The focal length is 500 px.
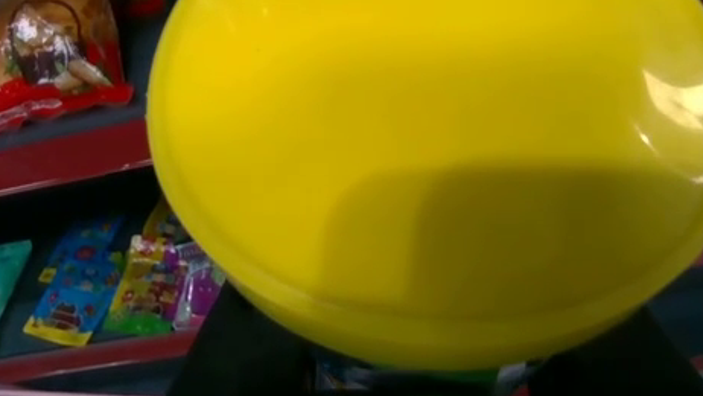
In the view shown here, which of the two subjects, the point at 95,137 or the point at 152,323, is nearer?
the point at 95,137

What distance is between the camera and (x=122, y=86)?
437mm

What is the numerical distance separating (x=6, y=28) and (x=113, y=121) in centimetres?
13.0

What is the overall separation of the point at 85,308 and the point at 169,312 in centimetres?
15.0

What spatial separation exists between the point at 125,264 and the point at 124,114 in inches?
18.82

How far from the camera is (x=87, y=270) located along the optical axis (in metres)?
0.838

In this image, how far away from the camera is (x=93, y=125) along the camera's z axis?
0.430m

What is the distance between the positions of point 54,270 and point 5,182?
1.490 feet

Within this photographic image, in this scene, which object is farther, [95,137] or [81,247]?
[81,247]

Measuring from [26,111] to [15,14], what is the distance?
0.276 ft

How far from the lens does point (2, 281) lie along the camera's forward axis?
90.9cm

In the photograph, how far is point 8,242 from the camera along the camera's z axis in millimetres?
950

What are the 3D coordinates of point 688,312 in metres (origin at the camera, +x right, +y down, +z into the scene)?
(0.694, 0.236, 0.991)

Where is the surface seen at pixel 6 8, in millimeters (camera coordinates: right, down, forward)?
(-301, -166, 437)

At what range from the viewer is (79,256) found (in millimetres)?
857

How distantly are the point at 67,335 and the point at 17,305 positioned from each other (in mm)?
165

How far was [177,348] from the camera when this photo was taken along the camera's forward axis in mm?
760

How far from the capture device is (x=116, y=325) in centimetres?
77.1

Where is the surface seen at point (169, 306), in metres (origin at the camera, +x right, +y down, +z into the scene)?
(-0.274, 0.165, 0.768)

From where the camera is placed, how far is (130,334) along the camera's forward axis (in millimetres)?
761
